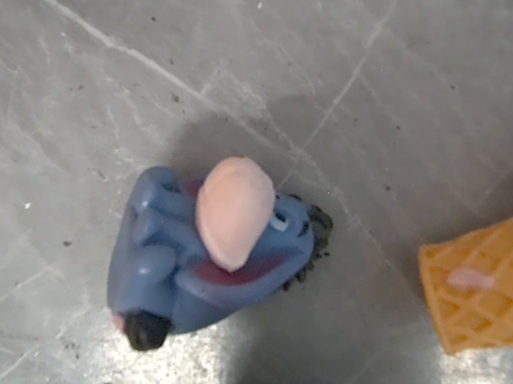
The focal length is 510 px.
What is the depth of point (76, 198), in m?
0.131
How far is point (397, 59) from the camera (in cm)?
11.9
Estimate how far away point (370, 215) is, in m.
0.122
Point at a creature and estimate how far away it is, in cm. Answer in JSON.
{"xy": [217, 240], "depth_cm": 9.8}
